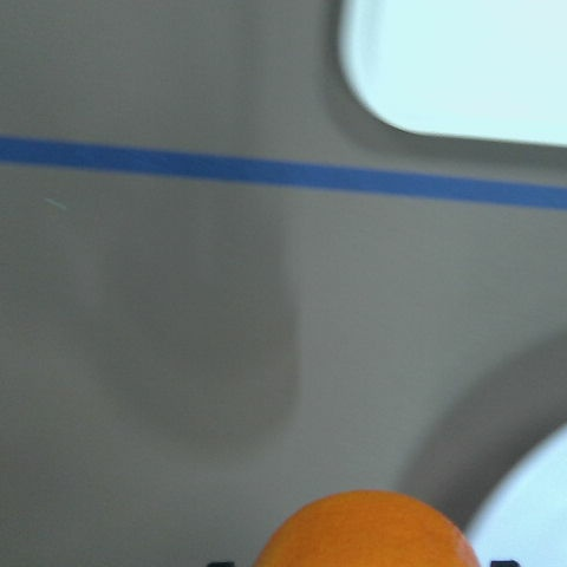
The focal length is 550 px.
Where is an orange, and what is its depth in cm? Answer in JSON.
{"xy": [359, 528], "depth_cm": 13.8}
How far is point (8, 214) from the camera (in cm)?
21.0
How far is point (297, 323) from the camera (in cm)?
23.1
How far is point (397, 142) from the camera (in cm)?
22.7
